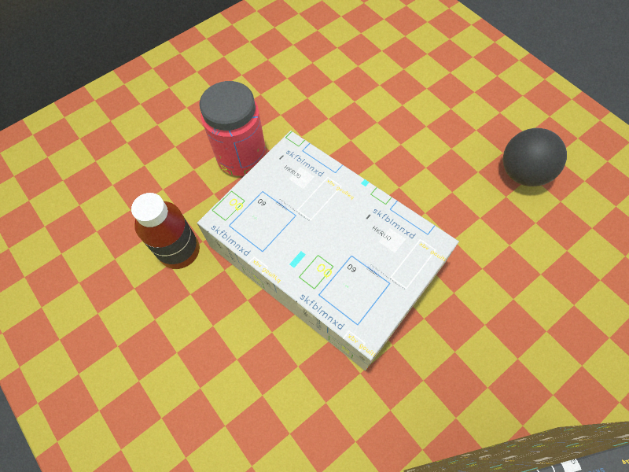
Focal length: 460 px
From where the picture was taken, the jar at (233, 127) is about forty-eight centimetres away.
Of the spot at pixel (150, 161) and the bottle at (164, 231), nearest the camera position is the bottle at (164, 231).
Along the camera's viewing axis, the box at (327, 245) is forty-five centimetres out.
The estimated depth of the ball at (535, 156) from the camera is fifty centimetres.
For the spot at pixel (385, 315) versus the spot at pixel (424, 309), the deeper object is the spot at pixel (424, 309).
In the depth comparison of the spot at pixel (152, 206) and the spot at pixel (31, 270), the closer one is the spot at pixel (152, 206).
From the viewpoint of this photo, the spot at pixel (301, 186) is forty-eight centimetres away.
